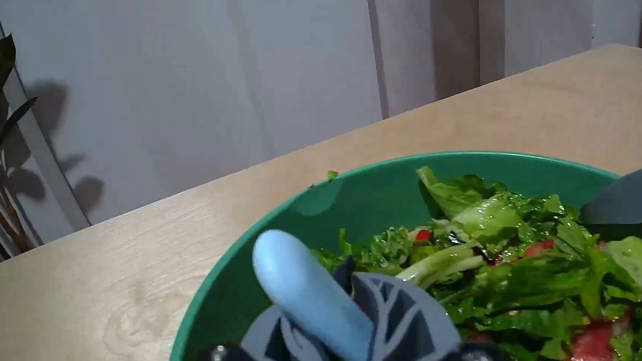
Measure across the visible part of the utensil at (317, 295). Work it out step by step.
True size ≈ 1.6 cm
Opposite edges: (290, 320), (335, 279)
Size in pixels = √((335 − 290)² + (320 − 279)²) = 61 px
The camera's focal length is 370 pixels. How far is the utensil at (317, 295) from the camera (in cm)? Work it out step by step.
Distance = focal length × true size ÷ size in pixels = 370 × 1.6 ÷ 61 = 9.7 cm
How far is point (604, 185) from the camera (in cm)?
18.8
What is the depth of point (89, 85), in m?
1.216
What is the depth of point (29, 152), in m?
1.033
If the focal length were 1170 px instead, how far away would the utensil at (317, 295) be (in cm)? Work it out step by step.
Distance = focal length × true size ÷ size in pixels = 1170 × 1.6 ÷ 61 = 30.7 cm
